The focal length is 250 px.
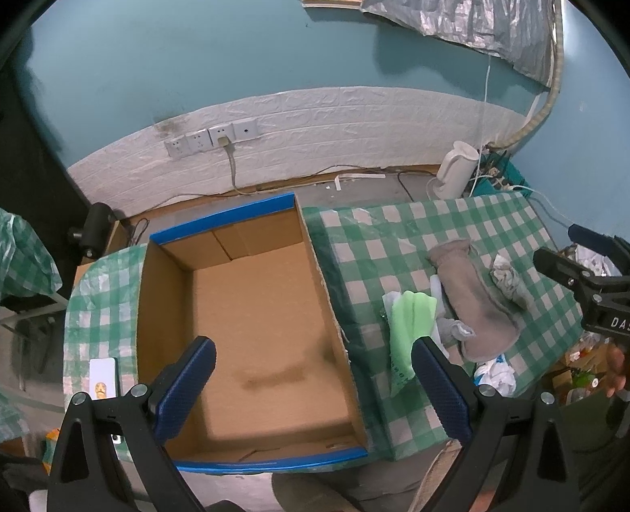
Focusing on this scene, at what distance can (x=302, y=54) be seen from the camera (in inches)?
21.66

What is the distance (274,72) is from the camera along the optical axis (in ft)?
1.935

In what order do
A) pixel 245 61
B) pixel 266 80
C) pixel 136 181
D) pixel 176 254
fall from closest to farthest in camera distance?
1. pixel 176 254
2. pixel 245 61
3. pixel 266 80
4. pixel 136 181

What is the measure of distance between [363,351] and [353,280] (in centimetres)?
10.5

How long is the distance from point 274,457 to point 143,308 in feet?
0.774

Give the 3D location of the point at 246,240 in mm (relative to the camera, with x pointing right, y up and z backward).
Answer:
(-104, 24, -367)

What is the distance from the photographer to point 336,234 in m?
0.401

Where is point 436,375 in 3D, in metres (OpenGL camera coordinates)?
(0.046, -0.044, -0.077)

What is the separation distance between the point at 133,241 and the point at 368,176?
1.057 meters

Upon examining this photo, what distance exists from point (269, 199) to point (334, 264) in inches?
5.45

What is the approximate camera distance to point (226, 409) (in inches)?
10.65

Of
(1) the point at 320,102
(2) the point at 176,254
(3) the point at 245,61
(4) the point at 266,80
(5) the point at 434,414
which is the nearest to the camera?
(5) the point at 434,414

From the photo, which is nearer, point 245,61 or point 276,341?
point 276,341

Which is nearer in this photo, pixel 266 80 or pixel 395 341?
pixel 395 341

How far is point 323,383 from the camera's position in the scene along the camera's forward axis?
0.291 metres

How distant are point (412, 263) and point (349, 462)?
0.317 meters

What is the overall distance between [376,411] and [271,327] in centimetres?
18.4

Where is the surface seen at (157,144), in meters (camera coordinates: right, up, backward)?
(-0.550, 0.400, -0.681)

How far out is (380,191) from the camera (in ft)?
3.219

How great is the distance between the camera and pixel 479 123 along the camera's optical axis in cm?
81.2

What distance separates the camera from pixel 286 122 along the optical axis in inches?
29.61

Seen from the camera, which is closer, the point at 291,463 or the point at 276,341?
the point at 291,463

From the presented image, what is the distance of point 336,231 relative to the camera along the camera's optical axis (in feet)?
1.322
